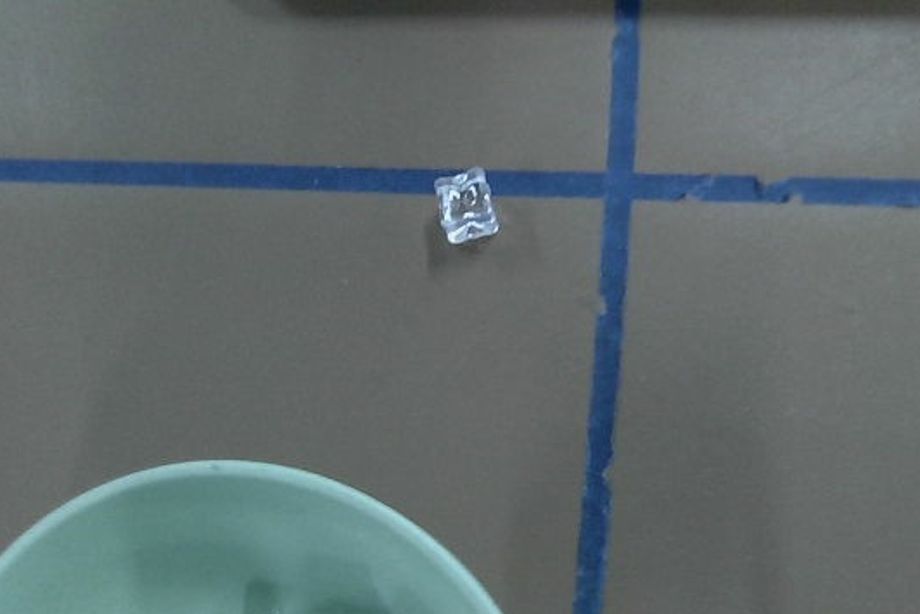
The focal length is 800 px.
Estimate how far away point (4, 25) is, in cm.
33.7
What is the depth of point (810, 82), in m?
0.29
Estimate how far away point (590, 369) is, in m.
0.28
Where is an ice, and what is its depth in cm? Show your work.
Pixel: (467, 218)
Edge pixels: (457, 175), (474, 239)
Apparent size = √((474 − 457)² + (239 − 175)²) = 66 px
True size ≈ 2.3 cm
Distance from the camera = focal length × true size / apparent size = 800 × 2.3 / 66 = 27.9 cm
